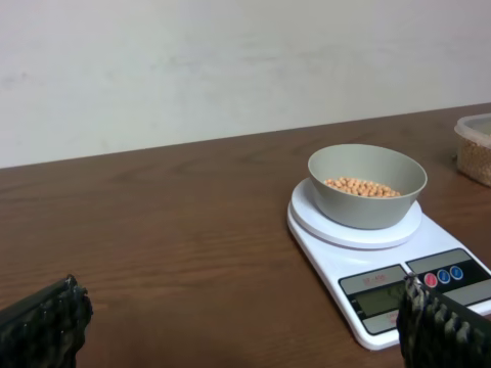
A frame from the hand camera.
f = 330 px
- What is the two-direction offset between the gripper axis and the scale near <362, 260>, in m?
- 0.111 metres to the right, 0.132 metres down
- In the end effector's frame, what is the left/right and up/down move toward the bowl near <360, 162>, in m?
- 0.137 metres to the right, 0.079 metres down
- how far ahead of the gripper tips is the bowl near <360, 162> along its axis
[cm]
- 30.0 centimetres
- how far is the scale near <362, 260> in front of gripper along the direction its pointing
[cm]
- 18.2 centimetres
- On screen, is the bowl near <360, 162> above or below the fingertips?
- above
